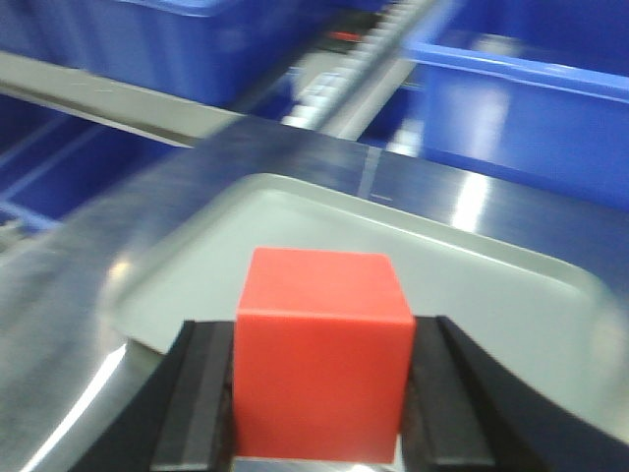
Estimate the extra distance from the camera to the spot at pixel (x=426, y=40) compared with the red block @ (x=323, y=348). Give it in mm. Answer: 442 millimetres
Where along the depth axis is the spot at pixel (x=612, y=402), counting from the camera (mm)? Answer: 326 millimetres
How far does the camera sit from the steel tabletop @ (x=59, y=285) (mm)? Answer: 410 millimetres
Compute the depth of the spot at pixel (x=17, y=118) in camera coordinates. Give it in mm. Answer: 1515 millimetres
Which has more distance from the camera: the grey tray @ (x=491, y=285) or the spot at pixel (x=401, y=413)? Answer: The grey tray @ (x=491, y=285)
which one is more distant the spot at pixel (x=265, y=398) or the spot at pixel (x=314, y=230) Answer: The spot at pixel (x=314, y=230)
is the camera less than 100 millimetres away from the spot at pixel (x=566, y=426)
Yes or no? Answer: Yes
